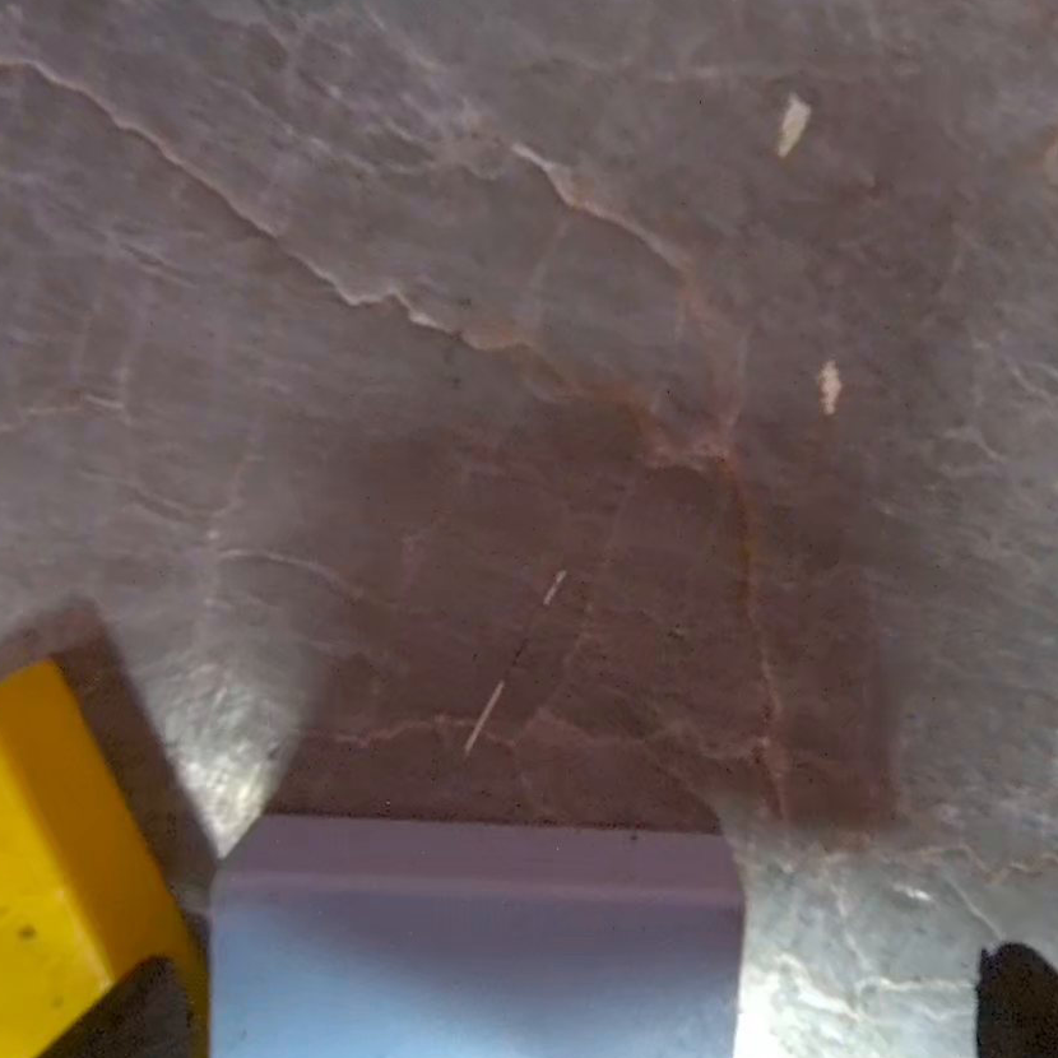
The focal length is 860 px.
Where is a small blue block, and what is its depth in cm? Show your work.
Pixel: (445, 973)
Edges: (212, 966), (736, 982)
Size in pixels = sqrt((736 - 212)**2 + (982 - 966)**2) = 524 px
True size ~ 5.9 cm
Distance from the camera = focal length * true size / size in pixels = 860 * 5.9 / 524 = 9.7 cm
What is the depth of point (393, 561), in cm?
10.7
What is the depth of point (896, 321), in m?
0.105
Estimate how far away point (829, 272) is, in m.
0.104
